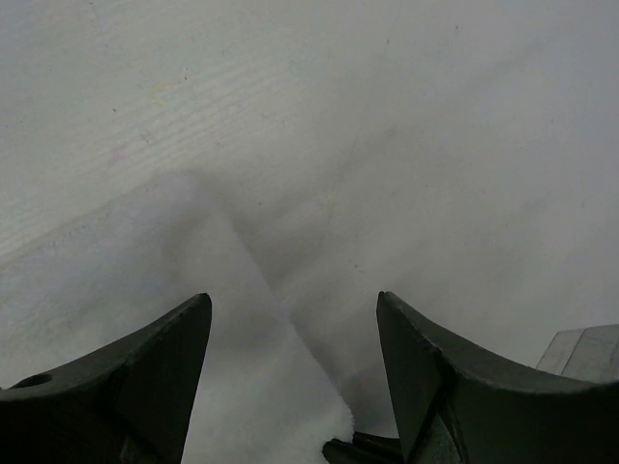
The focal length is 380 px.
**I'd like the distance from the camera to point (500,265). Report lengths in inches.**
10 inches

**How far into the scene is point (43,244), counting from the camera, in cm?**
17 centimeters

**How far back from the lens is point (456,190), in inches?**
9 inches

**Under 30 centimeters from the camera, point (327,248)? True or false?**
true

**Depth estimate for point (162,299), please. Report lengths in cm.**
19 centimeters

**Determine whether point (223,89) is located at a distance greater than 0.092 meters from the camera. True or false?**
true

